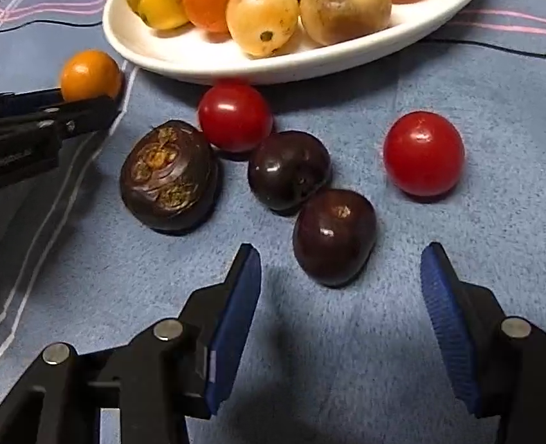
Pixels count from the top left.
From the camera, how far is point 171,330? 3.3 inches
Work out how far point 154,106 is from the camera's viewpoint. 8.0 inches
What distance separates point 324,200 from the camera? 4.9 inches
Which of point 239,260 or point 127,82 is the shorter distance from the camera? point 239,260
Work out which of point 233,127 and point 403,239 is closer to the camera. point 403,239
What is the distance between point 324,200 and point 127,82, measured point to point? 6.2 inches
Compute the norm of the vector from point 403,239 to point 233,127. 3.1 inches
